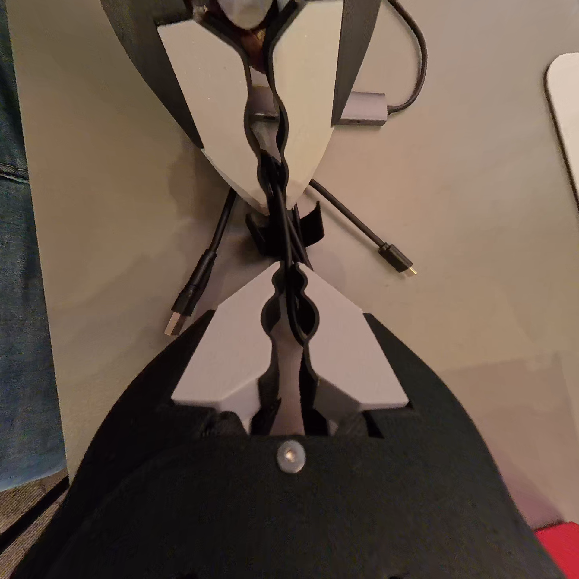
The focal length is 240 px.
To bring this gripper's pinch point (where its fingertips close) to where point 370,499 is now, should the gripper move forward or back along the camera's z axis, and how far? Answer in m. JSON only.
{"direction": "back", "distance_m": 0.109}

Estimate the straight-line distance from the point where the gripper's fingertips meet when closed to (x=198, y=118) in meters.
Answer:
0.086

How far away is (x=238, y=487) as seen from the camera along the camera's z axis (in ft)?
0.148

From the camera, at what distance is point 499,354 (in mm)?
190

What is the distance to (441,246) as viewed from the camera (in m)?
0.190

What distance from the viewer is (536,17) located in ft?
0.730

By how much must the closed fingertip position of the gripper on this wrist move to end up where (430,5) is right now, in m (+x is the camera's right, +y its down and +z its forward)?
(0.119, -0.225, 0.052)

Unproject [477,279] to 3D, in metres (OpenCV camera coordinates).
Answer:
(0.149, -0.008, 0.192)

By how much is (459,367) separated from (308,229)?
0.155 metres

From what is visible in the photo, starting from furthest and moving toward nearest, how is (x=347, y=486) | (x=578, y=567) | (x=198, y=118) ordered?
(x=578, y=567)
(x=198, y=118)
(x=347, y=486)

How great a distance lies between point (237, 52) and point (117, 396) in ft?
0.600

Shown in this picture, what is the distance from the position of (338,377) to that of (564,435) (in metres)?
0.256

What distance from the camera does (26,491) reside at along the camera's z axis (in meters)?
0.711

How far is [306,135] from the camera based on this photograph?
0.117 meters

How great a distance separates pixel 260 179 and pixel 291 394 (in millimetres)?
134

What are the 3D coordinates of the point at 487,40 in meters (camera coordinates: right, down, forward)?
(0.173, -0.217, 0.212)

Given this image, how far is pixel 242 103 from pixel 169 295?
0.113 m

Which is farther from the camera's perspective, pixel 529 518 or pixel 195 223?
pixel 529 518

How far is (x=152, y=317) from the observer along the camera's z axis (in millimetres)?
153

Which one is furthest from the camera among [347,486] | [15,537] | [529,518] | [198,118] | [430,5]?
[15,537]

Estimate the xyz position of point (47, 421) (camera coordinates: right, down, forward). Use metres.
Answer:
(-0.184, 0.101, 0.185)

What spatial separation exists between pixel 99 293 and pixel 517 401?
0.309 meters

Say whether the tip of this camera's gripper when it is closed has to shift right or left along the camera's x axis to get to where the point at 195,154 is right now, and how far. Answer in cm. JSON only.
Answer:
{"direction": "left", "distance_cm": 6.4}

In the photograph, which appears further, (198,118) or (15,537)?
(15,537)

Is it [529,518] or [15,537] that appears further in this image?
[15,537]

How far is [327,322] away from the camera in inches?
3.53

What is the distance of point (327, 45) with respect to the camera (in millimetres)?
92
